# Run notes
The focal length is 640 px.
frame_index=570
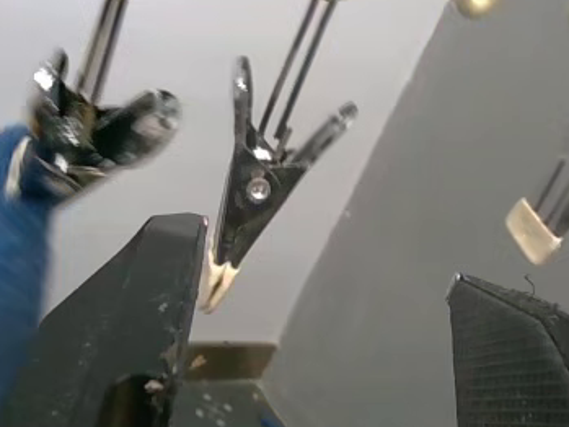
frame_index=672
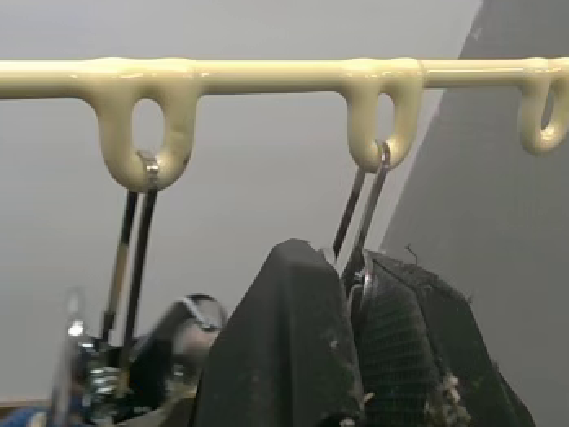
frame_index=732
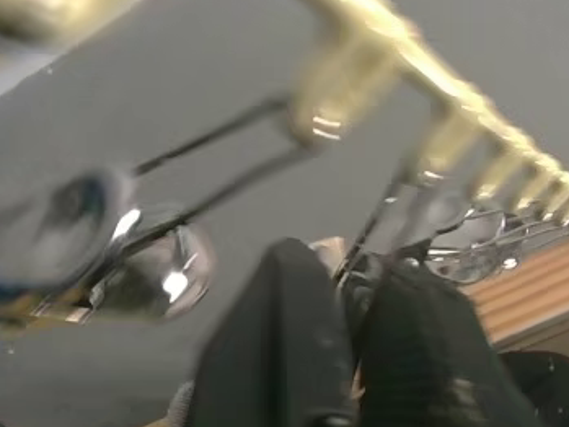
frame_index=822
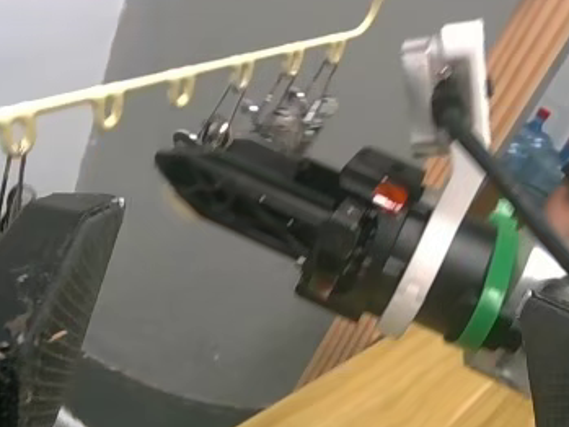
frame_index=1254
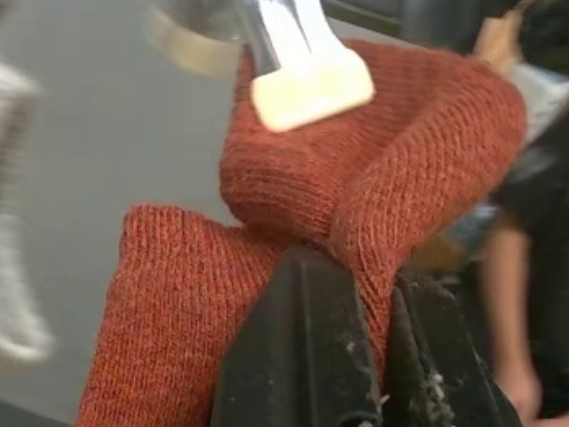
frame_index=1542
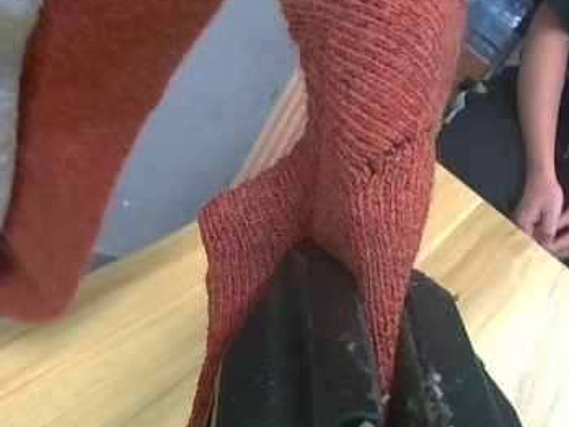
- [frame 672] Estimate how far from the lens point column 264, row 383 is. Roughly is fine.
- 7 cm.
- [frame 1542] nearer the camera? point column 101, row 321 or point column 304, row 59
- Point column 304, row 59.
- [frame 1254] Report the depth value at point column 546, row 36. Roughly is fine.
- 12 cm.
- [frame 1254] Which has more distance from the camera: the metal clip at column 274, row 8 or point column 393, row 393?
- The metal clip at column 274, row 8.
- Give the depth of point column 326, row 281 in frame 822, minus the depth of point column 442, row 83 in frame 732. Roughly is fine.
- 7 cm.
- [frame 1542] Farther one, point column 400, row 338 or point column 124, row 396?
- Point column 124, row 396.
